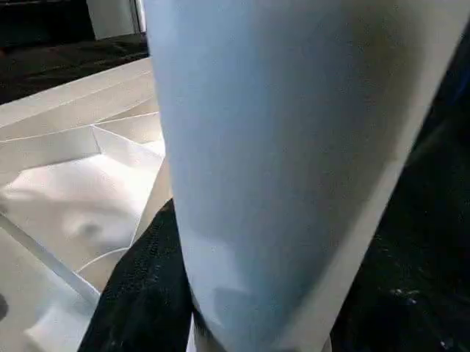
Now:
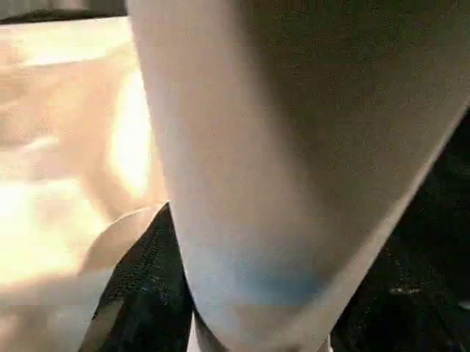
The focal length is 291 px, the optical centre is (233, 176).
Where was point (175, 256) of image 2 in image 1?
on the gripper
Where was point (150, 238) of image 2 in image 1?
on the gripper
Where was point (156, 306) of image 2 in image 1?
on the gripper
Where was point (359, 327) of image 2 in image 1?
on the gripper
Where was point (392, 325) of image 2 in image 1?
on the gripper
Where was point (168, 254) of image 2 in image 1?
on the gripper
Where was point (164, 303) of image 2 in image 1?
on the gripper
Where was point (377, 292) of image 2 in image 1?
on the gripper
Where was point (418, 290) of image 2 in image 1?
on the gripper
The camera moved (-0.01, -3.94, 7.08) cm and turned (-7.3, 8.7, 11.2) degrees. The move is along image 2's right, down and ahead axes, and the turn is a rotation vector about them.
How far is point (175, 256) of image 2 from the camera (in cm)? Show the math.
In image 1: it moves with the camera, so can't triangulate
Estimated depth ~ 7.3 cm
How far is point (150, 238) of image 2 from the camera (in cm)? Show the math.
In image 1: it moves with the camera, so can't triangulate
Estimated depth ~ 7.5 cm
